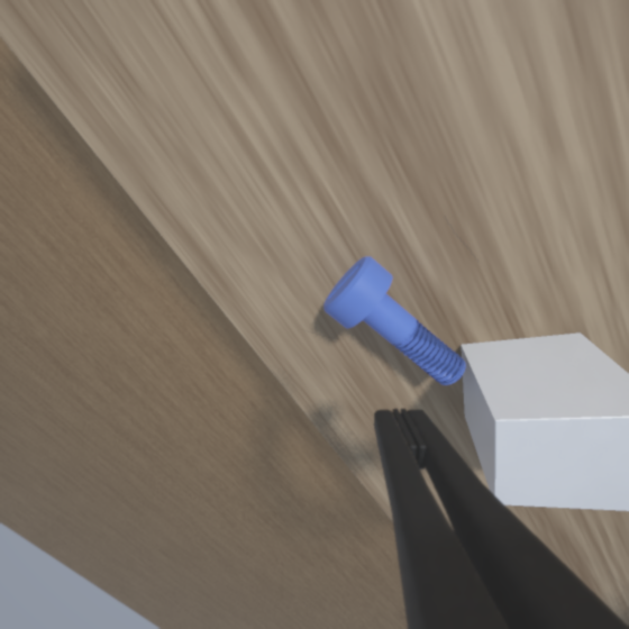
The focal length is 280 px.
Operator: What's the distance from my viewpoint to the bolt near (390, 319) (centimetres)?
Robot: ~14.9 cm
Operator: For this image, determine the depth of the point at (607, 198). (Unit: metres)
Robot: ~0.130 m
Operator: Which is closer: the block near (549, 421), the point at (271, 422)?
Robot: the block near (549, 421)
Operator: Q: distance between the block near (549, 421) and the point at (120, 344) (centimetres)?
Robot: ~150.4 cm
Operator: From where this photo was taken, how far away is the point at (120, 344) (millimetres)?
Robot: ~1271 mm
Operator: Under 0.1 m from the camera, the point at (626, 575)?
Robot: no
